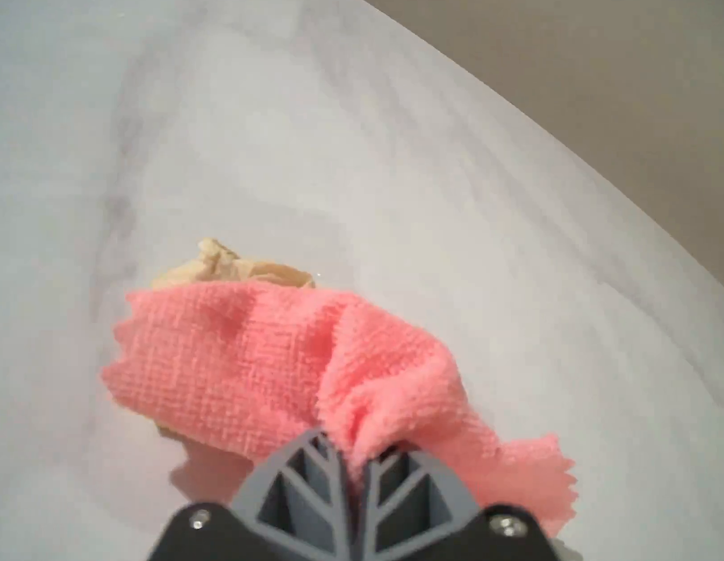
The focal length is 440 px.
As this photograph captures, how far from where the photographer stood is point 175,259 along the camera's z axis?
0.521ft

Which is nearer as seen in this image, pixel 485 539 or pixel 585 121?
pixel 485 539

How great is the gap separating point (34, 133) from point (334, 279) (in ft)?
0.456

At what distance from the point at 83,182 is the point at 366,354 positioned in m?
0.133

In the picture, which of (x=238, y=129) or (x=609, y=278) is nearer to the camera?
(x=238, y=129)

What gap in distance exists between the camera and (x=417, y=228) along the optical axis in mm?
257

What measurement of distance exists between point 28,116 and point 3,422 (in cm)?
13.5

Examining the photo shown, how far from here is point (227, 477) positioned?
0.118 m

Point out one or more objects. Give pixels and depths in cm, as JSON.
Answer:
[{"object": "beige papery wad", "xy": [229, 268], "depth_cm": 13.7}, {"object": "salmon-pink cloth", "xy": [266, 368], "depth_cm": 11.5}]

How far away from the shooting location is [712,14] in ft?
1.897

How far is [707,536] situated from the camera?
0.691 ft

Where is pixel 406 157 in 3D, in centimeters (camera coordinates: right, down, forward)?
(3.2, -8.9, 31.3)

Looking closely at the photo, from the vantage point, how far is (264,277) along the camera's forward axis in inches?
5.43

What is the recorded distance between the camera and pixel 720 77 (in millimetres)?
631

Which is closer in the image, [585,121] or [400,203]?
[400,203]

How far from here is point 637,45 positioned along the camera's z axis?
25.39 inches

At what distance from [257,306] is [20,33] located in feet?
0.717

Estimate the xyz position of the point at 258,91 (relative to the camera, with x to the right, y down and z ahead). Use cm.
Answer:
(-6.4, -11.8, 27.0)
